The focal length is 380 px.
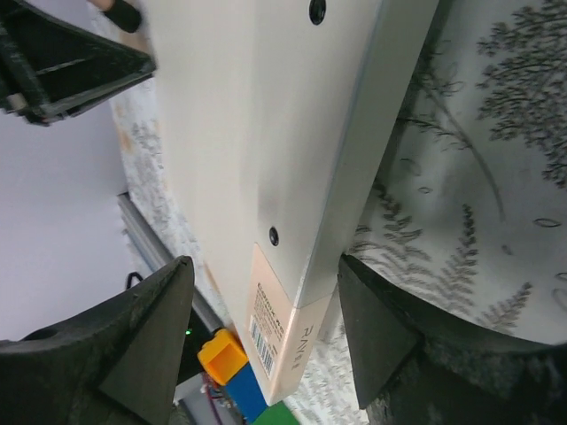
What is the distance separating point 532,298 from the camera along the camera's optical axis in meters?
0.11

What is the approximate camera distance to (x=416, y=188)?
135 mm

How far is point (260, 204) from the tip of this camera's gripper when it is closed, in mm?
32

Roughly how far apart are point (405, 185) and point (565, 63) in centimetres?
5.9

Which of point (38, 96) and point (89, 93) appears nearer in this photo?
point (38, 96)

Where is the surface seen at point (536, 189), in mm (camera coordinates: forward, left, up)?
(104, -67, 6)

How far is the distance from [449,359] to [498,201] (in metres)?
0.07

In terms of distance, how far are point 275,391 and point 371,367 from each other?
120 mm

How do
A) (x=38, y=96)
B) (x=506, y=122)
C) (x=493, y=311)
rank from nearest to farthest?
1. (x=506, y=122)
2. (x=493, y=311)
3. (x=38, y=96)

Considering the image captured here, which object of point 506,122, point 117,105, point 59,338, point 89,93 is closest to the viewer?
point 59,338

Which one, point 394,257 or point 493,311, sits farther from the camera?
point 394,257

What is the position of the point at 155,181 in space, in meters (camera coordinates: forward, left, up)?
(0.408, 0.139, 0.034)

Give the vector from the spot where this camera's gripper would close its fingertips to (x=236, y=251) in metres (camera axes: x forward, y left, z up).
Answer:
(0.062, 0.018, -0.002)

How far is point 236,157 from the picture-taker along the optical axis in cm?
18.7

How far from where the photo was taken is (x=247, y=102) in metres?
0.16

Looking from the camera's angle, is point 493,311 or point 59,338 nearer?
point 59,338

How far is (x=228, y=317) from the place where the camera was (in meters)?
0.35

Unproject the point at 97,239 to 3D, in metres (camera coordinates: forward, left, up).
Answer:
(0.648, 0.324, -0.047)

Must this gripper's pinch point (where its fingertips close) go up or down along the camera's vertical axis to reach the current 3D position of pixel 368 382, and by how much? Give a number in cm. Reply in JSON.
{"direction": "down", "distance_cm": 2.5}

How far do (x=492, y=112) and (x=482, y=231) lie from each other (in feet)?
0.12

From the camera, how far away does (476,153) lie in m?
0.11

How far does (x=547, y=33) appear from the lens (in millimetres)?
91

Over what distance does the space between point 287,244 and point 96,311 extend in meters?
0.08

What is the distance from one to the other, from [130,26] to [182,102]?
9.3 cm

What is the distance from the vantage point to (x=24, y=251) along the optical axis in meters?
0.58

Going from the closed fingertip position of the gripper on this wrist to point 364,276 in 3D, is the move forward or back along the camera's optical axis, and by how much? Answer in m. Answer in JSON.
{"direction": "back", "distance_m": 0.033}

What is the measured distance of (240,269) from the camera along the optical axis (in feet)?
0.70
